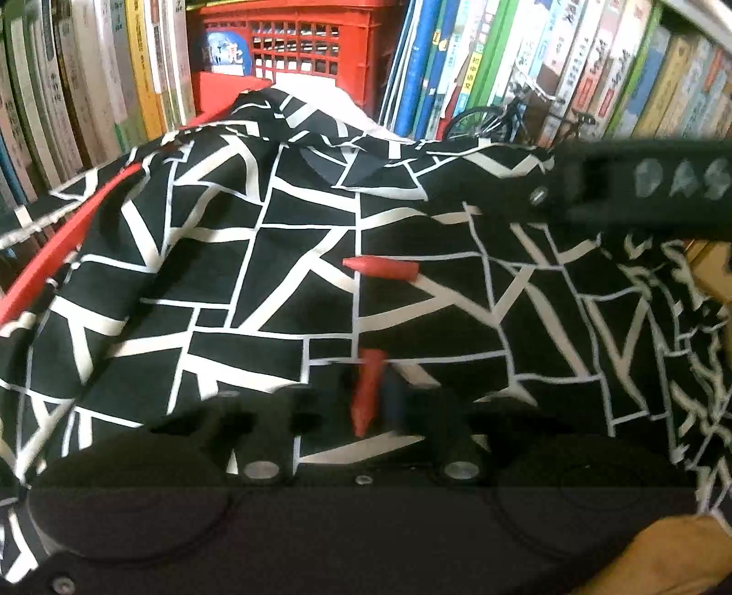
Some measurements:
How far is it from the surface at (x=262, y=94) over to the surface at (x=125, y=93)? Report lengths in centimetres. Just the number.
=> 15.3
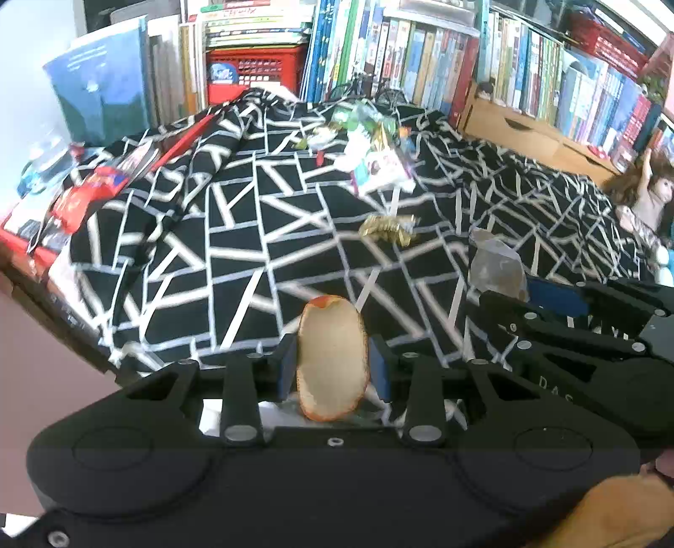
How far is it from the surface at (x=258, y=95) over to the surface at (x=306, y=350)? Report lengths in centimetres. Just the number.
=> 56.6
